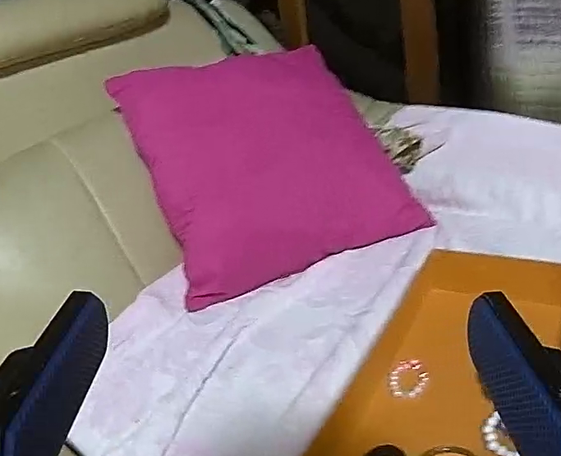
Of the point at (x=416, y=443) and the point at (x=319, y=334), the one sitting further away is the point at (x=319, y=334).
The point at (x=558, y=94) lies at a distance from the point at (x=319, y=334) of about ninety-seven centimetres.
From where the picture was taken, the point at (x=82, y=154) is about seventy centimetres away.
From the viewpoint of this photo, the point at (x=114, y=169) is seventy-one centimetres away.
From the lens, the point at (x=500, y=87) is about one hundred twenty-one centimetres away.
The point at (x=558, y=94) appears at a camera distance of one hundred twelve centimetres.
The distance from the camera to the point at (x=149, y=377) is fifty-six centimetres.
